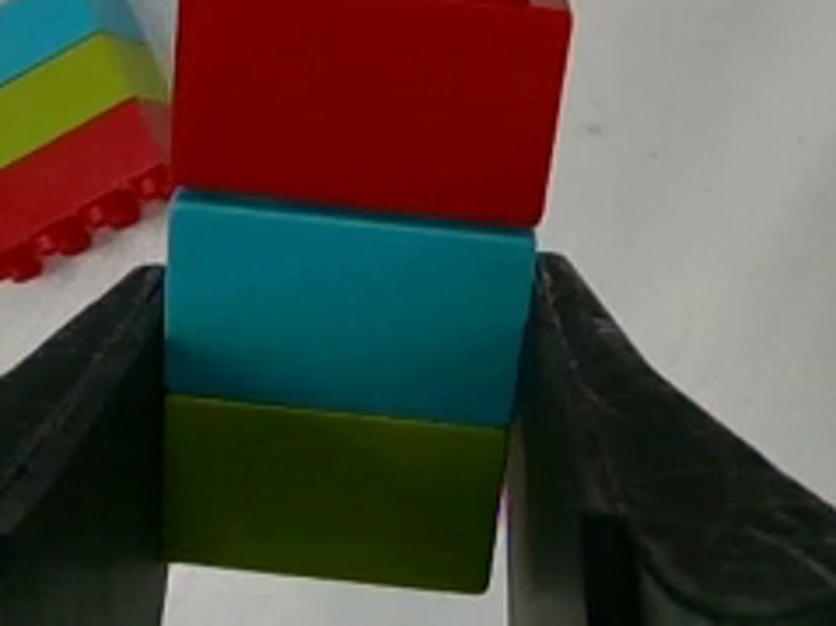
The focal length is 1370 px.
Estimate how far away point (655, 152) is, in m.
0.344
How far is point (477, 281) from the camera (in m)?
0.117
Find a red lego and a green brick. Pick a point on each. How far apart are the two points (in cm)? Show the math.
Red lego: at (372, 54), depth ~ 11.2 cm
Green brick: at (288, 491), depth ~ 12.6 cm
Difference in the image plane ~ 4.0 cm
Depth difference = 12.6 - 11.2 = 1.4 cm
Total distance = sqrt(difference in the image plane**2 + depth difference**2) = sqrt(4.0**2 + 1.4**2) = 4.2 cm
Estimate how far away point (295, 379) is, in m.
0.122
